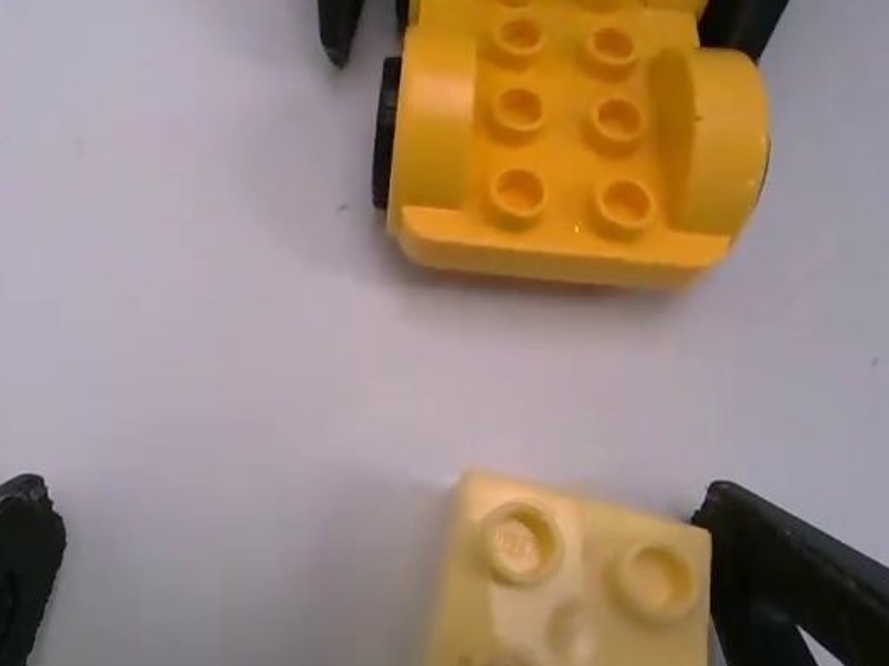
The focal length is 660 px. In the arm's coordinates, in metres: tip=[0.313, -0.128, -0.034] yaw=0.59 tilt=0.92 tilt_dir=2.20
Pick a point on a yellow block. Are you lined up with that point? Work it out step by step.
Yellow block: pixel (564, 585)
Spot straight below the gripper: (376, 524)
Gap right in the picture ~ 0.024 m
Gap up in the picture ~ -0.010 m
Picture right, in the arm's axes = (cos(yaw), sin(yaw)) = (cos(0.59), sin(0.59)) = (0.831, 0.556)
Picture up, in the arm's axes = (-sin(yaw), cos(yaw)) = (-0.556, 0.831)
Move = gap right * picture right + gap up * picture up = 0.024 * (0.831, 0.556) + (-0.010) * (-0.556, 0.831) = (0.026, 0.005) m
Goal = tip + move = (0.313, -0.128) + (0.026, 0.005) = (0.339, -0.123) m
Length of the move = sqrt(0.026**2 + 0.005**2) = 0.026 m
Lined up (within 0.02 m)? 0.026 >= 0.02, so no
